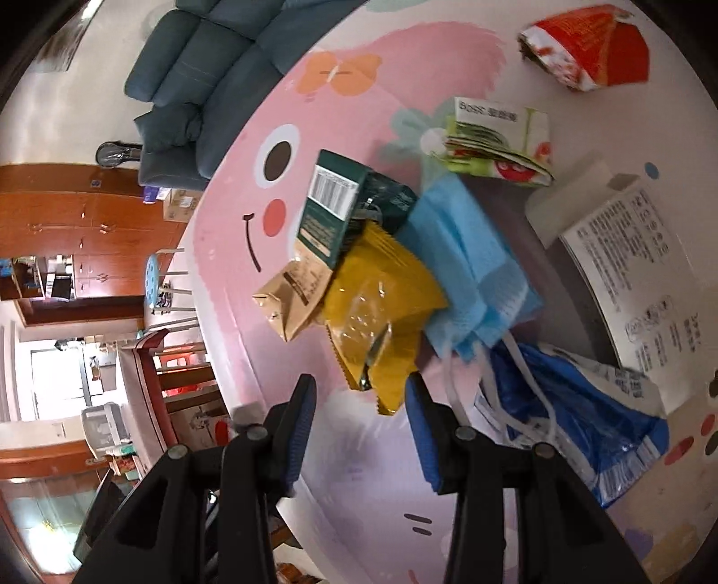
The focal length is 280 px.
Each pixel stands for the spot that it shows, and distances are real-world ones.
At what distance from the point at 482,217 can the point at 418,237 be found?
30mm

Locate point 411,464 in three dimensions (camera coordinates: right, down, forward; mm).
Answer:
(33, 100, 155)

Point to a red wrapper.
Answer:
(588, 50)

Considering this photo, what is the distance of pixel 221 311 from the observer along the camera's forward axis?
0.277 m

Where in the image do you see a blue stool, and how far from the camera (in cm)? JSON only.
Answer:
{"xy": [155, 279], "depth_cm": 111.2}

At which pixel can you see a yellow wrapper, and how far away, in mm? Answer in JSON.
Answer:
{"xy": [379, 310], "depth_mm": 107}

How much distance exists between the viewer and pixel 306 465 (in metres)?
0.213

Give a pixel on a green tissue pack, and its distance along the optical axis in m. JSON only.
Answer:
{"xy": [498, 139], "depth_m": 0.111}

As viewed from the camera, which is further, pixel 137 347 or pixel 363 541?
pixel 137 347

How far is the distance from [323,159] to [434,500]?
0.696 ft

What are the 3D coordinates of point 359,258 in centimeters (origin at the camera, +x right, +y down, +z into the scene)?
(0.0, -2.2, 11.8)

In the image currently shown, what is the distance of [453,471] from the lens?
0.214 ft

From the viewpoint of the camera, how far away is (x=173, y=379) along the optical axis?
0.928 metres

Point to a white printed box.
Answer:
(637,265)

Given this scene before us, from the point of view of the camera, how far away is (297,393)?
10.1 cm

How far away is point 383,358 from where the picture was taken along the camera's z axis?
0.362 ft

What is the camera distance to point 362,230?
121 mm

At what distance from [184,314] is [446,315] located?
7.308 ft

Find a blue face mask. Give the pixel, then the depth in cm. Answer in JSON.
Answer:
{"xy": [471, 265], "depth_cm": 8.7}

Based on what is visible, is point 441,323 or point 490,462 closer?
point 490,462

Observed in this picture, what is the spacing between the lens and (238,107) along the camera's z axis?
78.5 centimetres

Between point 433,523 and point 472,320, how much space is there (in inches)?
6.23

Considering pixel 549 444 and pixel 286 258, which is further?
pixel 286 258
